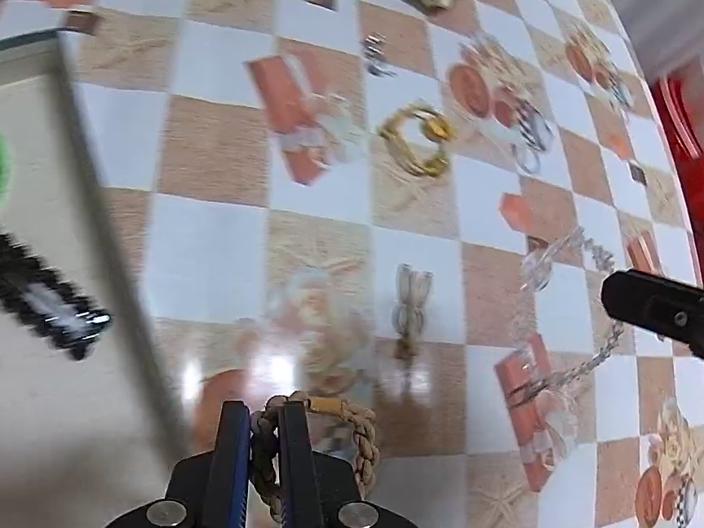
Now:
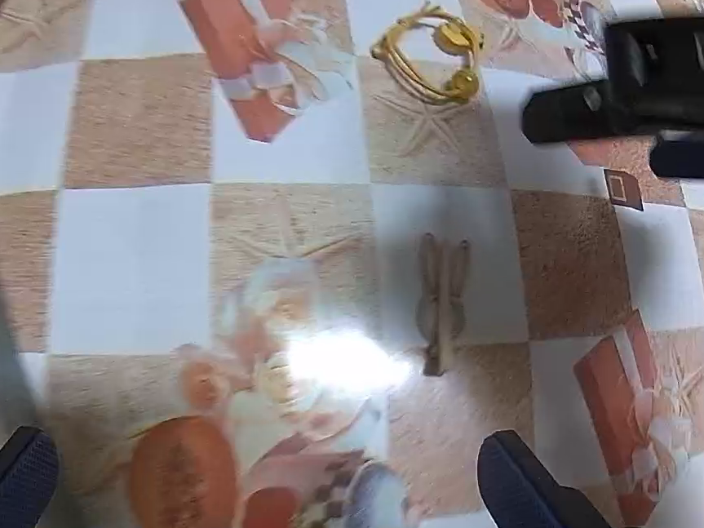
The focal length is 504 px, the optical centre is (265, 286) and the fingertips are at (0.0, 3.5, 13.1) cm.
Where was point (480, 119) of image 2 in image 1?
[446, 191]
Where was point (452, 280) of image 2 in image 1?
[418, 297]
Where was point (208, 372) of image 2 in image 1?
[258, 339]
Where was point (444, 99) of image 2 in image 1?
[424, 173]
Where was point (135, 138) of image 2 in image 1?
[212, 164]
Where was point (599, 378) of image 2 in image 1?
[512, 376]
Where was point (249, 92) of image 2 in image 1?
[295, 147]
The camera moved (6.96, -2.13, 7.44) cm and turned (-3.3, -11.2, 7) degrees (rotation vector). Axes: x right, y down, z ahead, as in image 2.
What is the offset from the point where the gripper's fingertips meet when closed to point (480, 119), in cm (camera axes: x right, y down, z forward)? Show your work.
Match in image 1: (446, 191)
Lens distortion: too large to triangulate
Estimated depth ≈ 20.9 cm
Right of the camera ≈ 9.9 cm
Down from the camera ≈ -7.7 cm
Offset = (right, down, depth) − fingertips = (9.9, -7.7, 20.9) − (0.0, 3.5, 13.1) = (9.9, -11.2, 7.8) cm
If I closed now, would that point be between the fingertips? no
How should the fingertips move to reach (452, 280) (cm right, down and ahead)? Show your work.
Match in image 1: (418, 297)
Lens distortion: small
Without the rotation = (418, 297) rotated by (3.3, 11.2, -7) degrees = (532, 241)
Parallax in x = 532 − 452 = 80 px
Pixels from centre = 532 − 265 = 267 px
Depth = (focal length × move right − pixels from centre × move ahead) ÷ parallax = (504 × 6.96 − 267 × 7.44) ÷ 80 = (3507.84 − 1986.48) ÷ 80 = 1521.36 ÷ 80 = 19.0 cm
Right of the camera ≈ 7.4 cm
Down from the camera ≈ -0.2 cm
Offset = (right, down, depth) − fingertips = (7.4, -0.2, 19.0) − (0.0, 3.5, 13.1) = (7.4, -3.7, 5.9) cm
If I closed now, would that point be between the fingertips? no
